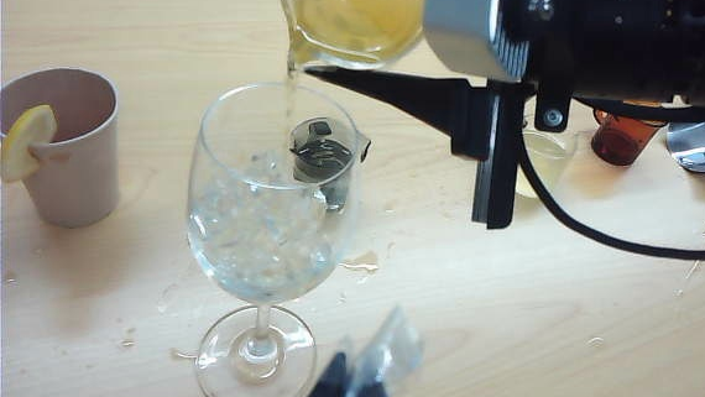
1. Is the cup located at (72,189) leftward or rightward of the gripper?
left
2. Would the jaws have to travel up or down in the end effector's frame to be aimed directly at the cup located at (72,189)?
down
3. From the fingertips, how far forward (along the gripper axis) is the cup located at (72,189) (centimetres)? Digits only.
24.7
